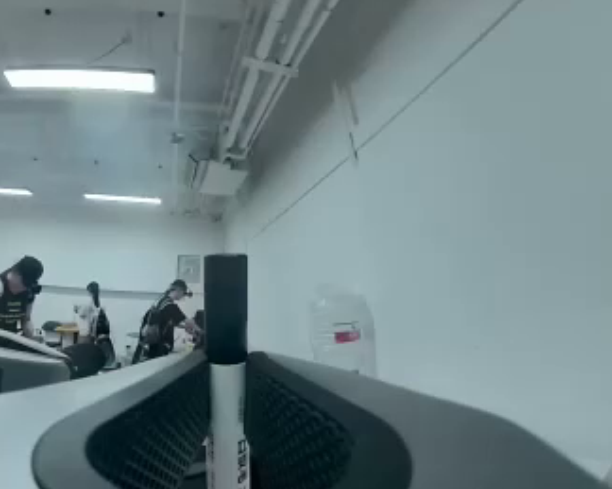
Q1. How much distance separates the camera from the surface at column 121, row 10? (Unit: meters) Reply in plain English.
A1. The camera is 1.55 m from the surface at column 121, row 10.

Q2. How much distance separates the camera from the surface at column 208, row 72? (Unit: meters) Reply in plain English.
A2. The camera is 2.48 m from the surface at column 208, row 72.

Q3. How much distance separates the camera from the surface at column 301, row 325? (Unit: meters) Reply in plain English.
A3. The camera is 2.30 m from the surface at column 301, row 325.

